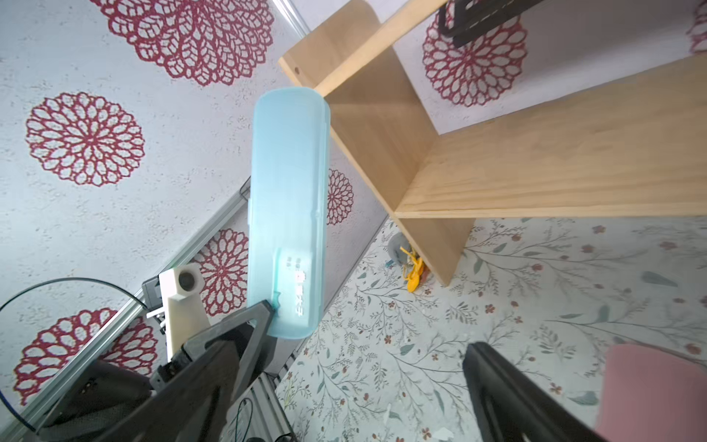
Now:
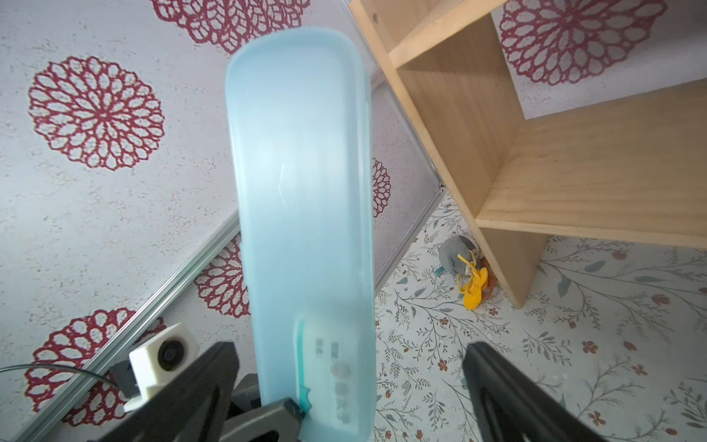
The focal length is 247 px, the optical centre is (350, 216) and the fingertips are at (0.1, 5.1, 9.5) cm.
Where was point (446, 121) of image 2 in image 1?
[362, 139]
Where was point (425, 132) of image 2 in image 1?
[345, 148]
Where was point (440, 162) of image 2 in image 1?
[360, 169]
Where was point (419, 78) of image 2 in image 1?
[337, 109]
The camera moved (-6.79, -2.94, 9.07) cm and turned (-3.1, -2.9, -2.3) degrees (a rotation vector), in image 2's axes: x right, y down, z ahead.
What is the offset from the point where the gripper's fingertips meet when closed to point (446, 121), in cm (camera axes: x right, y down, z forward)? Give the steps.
Same point in image 1: (362, 139)
Lens distortion: small
Corrected for the turn = (362, 139) rotated by (3.1, 2.9, 2.3) degrees = (378, 125)
Disparity in x = 378 - 446 = -68 px
Pixels from centre = 378 - 350 = 28 px
Depth = (focal length · move right - pixels from centre · move ahead) / disparity = (247 · (-6.79) - 28 · 9.07) / (-68) = (-1677.13 - 253.96) / (-68) = -1931.09 / (-68) = 28.4 cm
Right of the camera ≈ 11.0 cm
Down from the camera ≈ -10.2 cm
Offset = (right, down, depth) - fingertips = (11.0, -10.2, 28.4) - (0.1, 5.1, 9.5) = (10.9, -15.3, 18.9) cm
Would closing now pinch that exact spot? no
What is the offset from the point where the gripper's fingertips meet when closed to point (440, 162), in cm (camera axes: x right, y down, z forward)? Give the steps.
Same point in image 1: (360, 169)
Lens distortion: small
Corrected for the turn = (360, 169) rotated by (3.1, 2.9, 2.3) degrees = (375, 156)
Disparity in x = 375 - 440 = -65 px
Pixels from centre = 375 - 350 = 25 px
Depth = (focal length · move right - pixels from centre · move ahead) / disparity = (247 · (-6.79) - 25 · 9.07) / (-65) = (-1677.13 - 226.75) / (-65) = -1903.88 / (-65) = 29.3 cm
Right of the camera ≈ 10.7 cm
Down from the camera ≈ -6.0 cm
Offset = (right, down, depth) - fingertips = (10.7, -6.0, 29.3) - (0.1, 5.1, 9.5) = (10.6, -11.1, 19.8) cm
Would closing now pinch that exact spot? no
